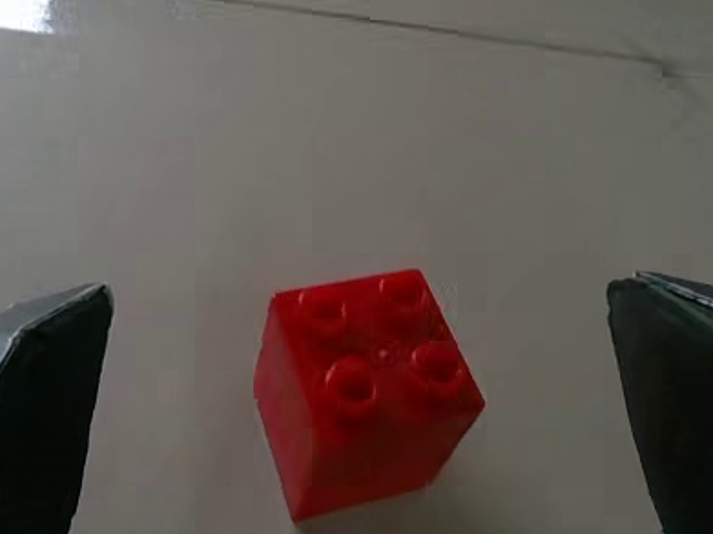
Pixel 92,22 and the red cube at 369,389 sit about 15.0 cm from each other.
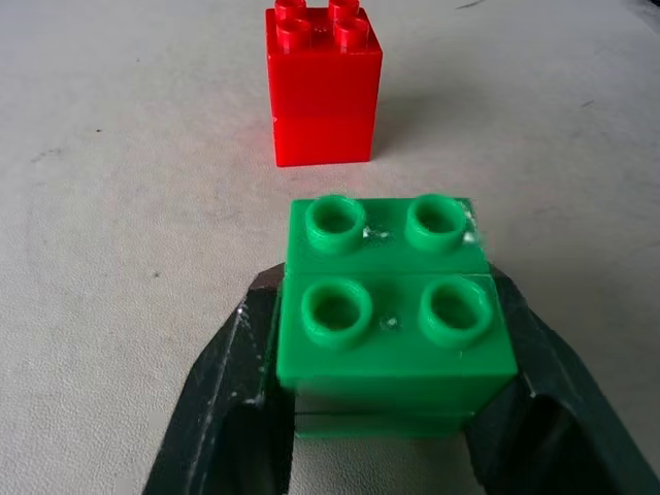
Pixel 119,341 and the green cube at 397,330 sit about 7.0 cm from each other.
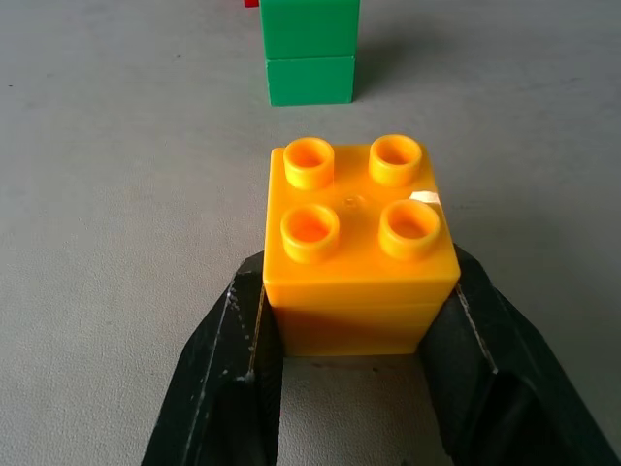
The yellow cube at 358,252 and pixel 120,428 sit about 6.4 cm from each other.
